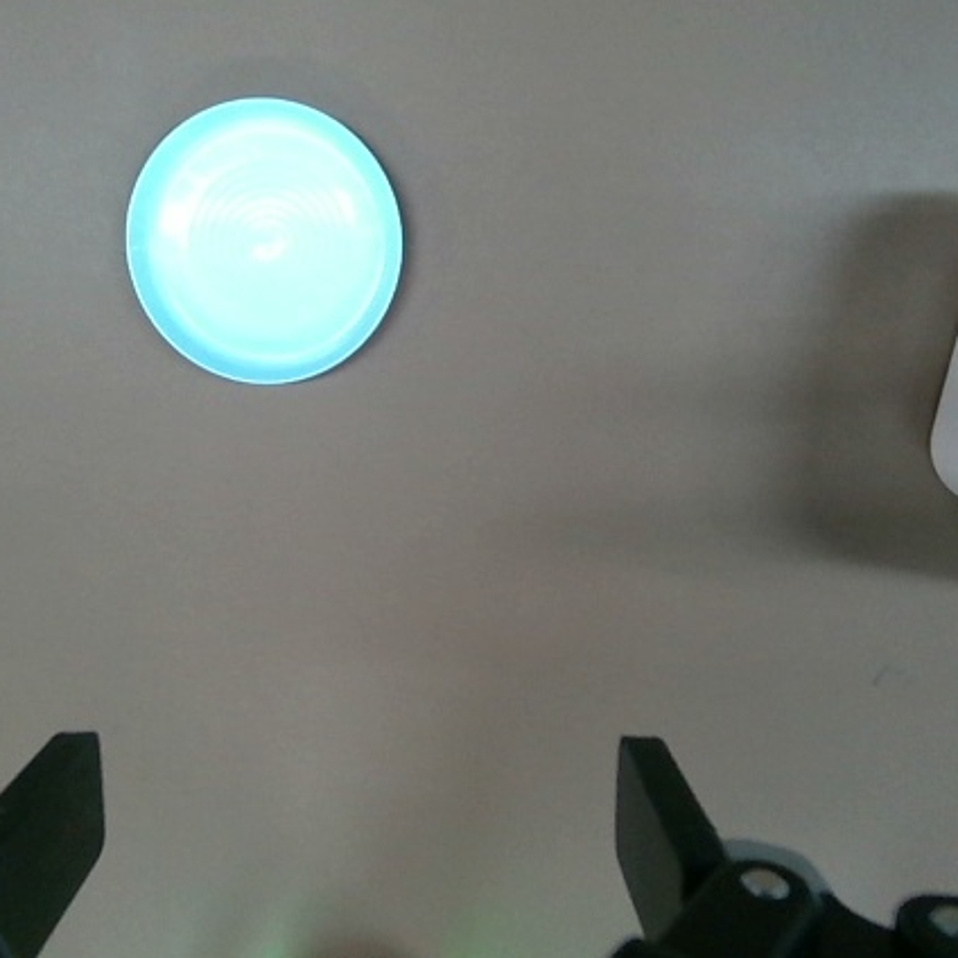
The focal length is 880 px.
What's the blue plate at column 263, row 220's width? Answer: 7.2 inches
